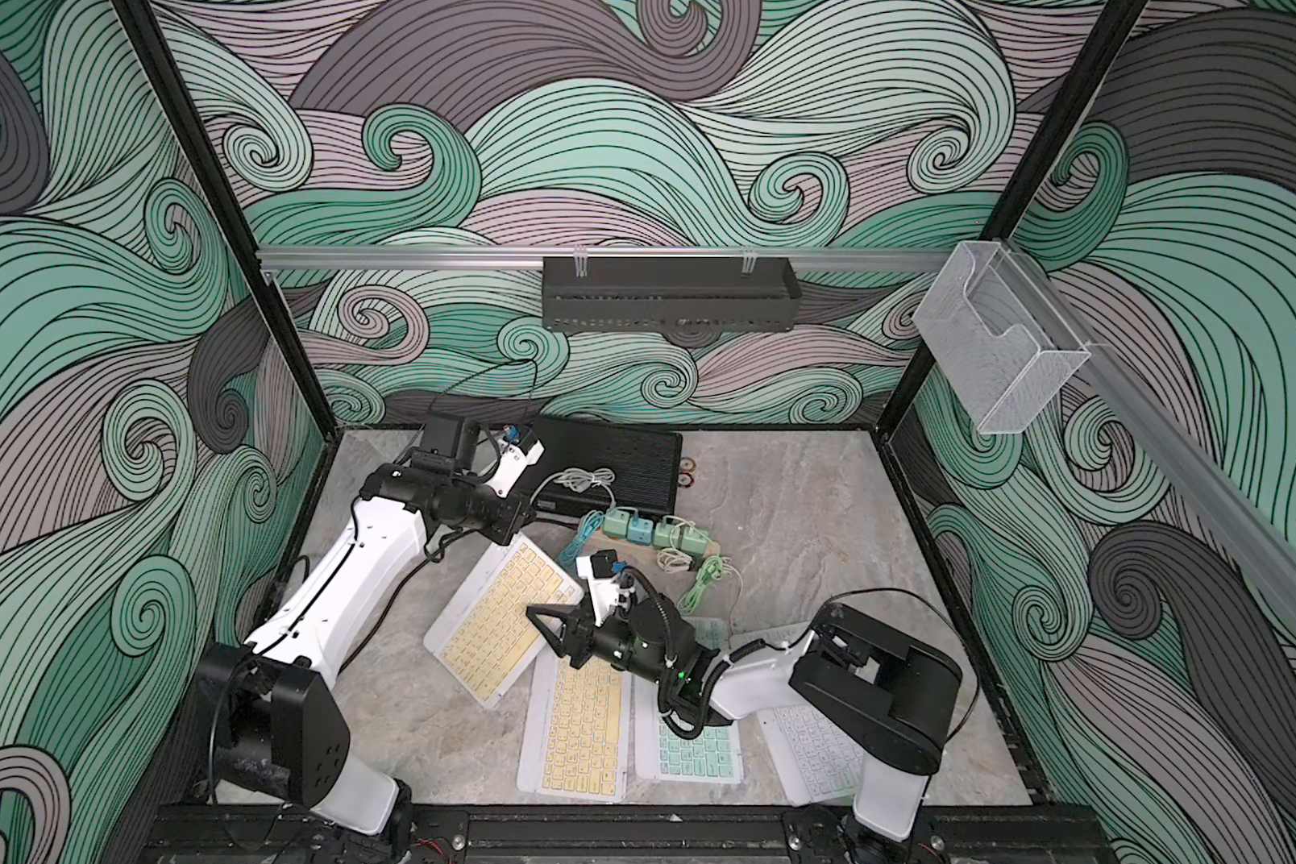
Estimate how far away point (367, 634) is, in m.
0.938
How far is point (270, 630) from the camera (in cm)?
45.7
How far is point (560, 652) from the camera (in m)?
0.756
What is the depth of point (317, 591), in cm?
47.9
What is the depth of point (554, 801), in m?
0.787
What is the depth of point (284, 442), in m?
1.116
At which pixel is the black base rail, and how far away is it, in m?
(193, 833), 0.770 m
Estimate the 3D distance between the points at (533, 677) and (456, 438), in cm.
42.6
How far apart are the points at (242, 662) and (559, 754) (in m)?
0.514
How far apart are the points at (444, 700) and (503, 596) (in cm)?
19.0
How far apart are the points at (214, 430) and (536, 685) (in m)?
0.629
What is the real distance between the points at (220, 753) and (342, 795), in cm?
14.4
